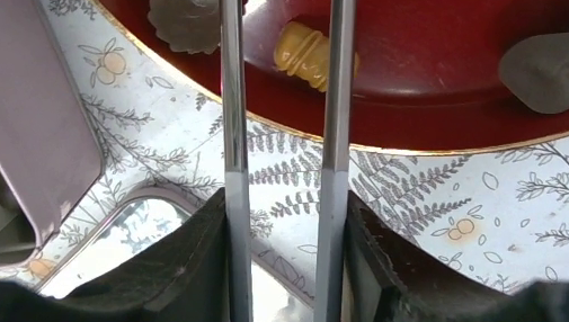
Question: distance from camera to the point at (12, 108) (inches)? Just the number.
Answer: 6.9

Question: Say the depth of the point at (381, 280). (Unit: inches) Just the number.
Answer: 3.2

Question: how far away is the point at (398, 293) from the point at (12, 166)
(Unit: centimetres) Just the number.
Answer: 15.2

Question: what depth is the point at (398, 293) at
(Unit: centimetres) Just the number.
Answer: 7.2

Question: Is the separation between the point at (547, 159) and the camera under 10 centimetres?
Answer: no

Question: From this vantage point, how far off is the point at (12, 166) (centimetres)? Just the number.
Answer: 17.2

